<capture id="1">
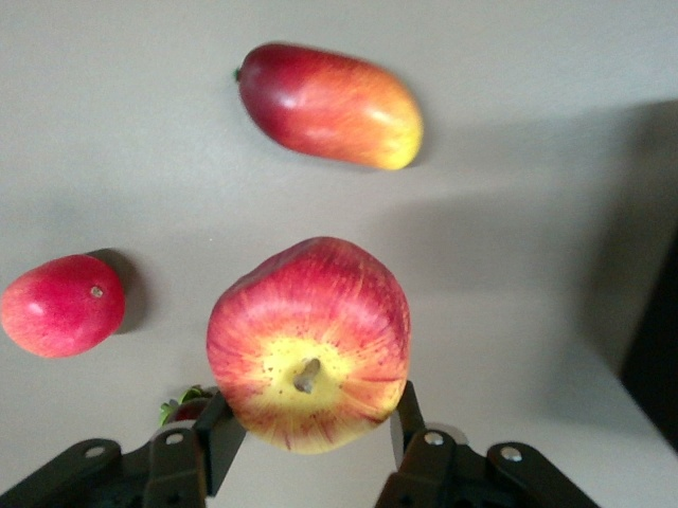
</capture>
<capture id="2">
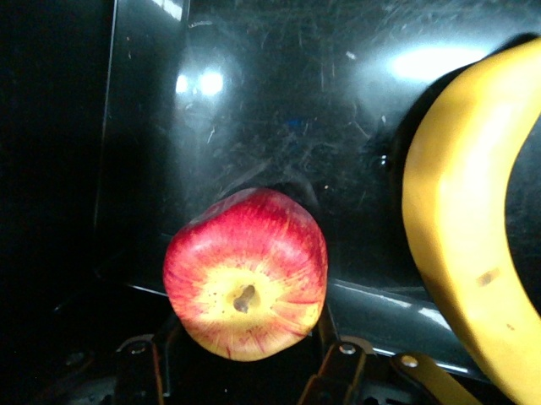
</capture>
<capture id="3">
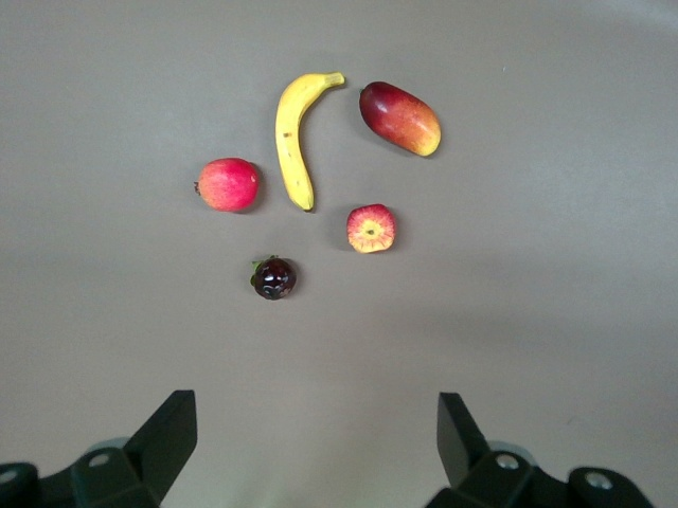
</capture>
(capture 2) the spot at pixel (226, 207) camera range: 12.6cm
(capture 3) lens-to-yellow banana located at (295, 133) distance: 55.3cm
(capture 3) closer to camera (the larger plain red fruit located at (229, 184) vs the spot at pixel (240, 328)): The larger plain red fruit located at (229, 184)
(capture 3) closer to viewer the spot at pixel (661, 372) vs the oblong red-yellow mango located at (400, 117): The oblong red-yellow mango located at (400, 117)
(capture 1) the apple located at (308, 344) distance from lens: 11.9cm
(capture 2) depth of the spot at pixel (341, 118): 16.4cm
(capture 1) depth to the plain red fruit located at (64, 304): 28.4cm
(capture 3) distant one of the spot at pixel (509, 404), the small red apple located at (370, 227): The spot at pixel (509, 404)
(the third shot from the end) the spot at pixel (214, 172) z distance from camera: 31.1cm
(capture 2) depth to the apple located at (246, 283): 12.1cm
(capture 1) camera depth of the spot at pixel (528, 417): 34.2cm
